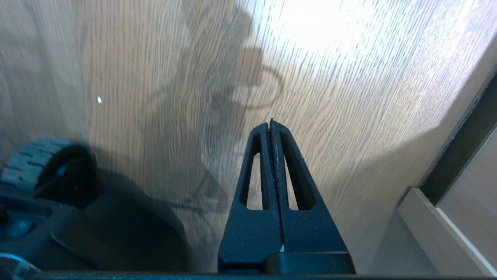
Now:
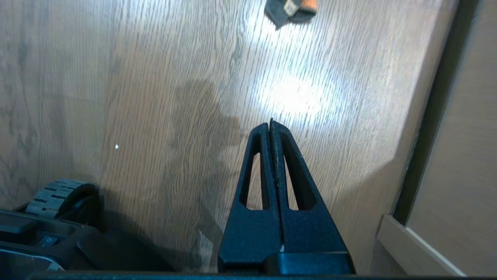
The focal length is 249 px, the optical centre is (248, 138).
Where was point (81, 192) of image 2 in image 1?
[64, 155]
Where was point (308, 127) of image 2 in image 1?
[335, 83]
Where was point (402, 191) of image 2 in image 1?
[439, 164]
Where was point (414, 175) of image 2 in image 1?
[462, 151]
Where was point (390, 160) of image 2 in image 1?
[434, 127]
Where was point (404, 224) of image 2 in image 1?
[434, 203]
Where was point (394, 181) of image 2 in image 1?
[432, 151]
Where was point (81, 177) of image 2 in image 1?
[66, 134]
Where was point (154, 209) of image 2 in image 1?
[151, 169]
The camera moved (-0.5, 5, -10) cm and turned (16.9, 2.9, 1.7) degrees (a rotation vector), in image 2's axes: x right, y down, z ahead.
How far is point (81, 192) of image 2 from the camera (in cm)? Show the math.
In image 1: (64, 155)
Lens distortion: small
Corrected for the turn = (64, 155) rotated by (-16.9, -2.9, -1.7) degrees = (31, 242)
Parallax in x = 31 - 81 = -50 px
Pixels from centre = 31 - 248 = -217 px
Depth = (focal length × move right - pixels from centre × move ahead) / parallax = (249 × (-0.5) - (-217) × (-10)) / (-50) = (-124.5 - 2170) / (-50) = -2294.5 / (-50) = 45.9 cm
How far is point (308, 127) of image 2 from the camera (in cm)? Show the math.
In image 1: (335, 83)
Lens distortion: small
Corrected for the turn = (335, 83) rotated by (-16.9, -2.9, -1.7) degrees = (319, 155)
Parallax in y = 155 - 127 = 28 px
Pixels from centre = 155 - 138 = 17 px
Depth = (focal length × move down - pixels from centre × move ahead) / parallax = (249 × 5 - 17 × (-10)) / 28 = (1245 - (-170)) / 28 = 1415 / 28 = 50.5 cm
